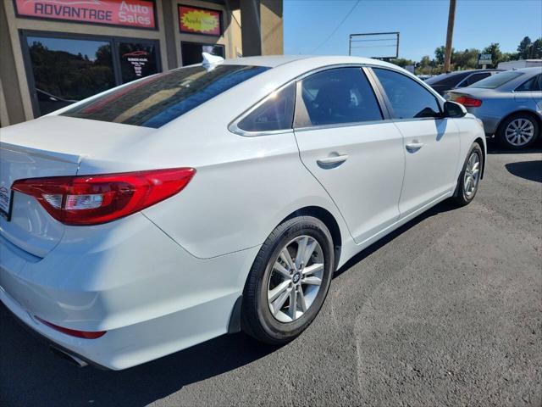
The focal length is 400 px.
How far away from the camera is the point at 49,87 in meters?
8.20

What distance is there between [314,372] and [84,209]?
1.47m

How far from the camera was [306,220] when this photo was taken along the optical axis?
2311 mm

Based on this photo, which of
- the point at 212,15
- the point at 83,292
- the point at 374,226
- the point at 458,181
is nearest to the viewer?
the point at 83,292

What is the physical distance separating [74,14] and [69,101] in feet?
5.73

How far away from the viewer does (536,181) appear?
5.71 m

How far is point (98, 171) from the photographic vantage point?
5.38ft

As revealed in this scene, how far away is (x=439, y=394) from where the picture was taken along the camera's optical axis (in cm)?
205

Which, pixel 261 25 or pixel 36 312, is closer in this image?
pixel 36 312

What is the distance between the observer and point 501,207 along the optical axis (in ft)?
15.5

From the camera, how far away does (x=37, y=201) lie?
1779 mm

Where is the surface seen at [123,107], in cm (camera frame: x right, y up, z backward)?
(-88, 58, -239)

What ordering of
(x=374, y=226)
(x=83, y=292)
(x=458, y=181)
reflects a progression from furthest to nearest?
(x=458, y=181) → (x=374, y=226) → (x=83, y=292)

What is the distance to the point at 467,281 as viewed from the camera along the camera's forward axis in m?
3.14

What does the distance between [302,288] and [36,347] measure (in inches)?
65.3

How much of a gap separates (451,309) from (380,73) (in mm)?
1876

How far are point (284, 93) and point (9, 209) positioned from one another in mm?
1581

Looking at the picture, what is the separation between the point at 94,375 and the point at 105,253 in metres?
1.04

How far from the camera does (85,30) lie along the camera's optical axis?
845cm

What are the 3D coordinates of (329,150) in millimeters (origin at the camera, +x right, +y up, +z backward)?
(357, 321, -2426)

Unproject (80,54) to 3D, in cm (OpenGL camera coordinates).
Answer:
(-404, 316, -850)

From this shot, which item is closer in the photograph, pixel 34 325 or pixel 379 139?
pixel 34 325

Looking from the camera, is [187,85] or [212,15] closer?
[187,85]
